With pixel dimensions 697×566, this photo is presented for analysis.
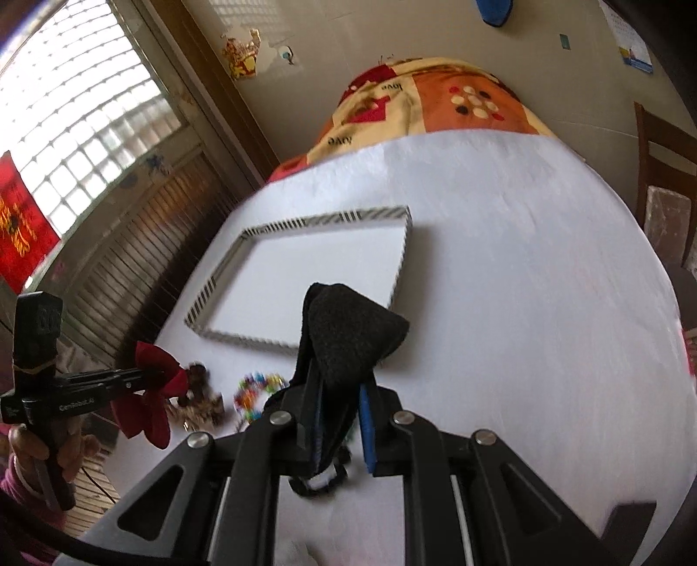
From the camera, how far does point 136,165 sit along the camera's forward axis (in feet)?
1.50

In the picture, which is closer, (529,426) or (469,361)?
(529,426)

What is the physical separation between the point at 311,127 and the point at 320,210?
1.594 ft

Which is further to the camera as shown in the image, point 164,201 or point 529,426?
point 164,201

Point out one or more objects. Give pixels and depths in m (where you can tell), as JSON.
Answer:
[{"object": "brown patterned scrunchie", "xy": [201, 401], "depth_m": 0.309}, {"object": "red scrunchie", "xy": [152, 392], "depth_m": 0.195}, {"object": "colourful bead bracelet", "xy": [257, 392]}, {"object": "black fabric scrunchie", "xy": [353, 335], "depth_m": 0.118}]

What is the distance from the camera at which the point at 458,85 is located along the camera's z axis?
0.43 metres

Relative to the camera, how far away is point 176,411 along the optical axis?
0.30 m

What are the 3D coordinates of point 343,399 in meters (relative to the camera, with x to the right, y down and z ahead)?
(0.003, 0.041, 0.103)

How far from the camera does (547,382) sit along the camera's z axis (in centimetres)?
18.2

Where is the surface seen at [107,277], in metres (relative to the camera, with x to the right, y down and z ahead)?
(-0.514, -0.045, 0.434)

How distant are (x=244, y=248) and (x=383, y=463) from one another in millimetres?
505

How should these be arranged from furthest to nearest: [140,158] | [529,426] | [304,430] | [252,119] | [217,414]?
[252,119] > [140,158] > [217,414] > [529,426] > [304,430]

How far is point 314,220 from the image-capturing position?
0.43 m

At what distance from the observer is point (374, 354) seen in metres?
0.11

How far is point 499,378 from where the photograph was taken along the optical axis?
0.681 feet

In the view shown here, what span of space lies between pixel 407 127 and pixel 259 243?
1.231ft

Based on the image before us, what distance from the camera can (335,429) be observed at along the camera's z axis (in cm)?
10.1

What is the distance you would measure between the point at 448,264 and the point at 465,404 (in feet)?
0.57
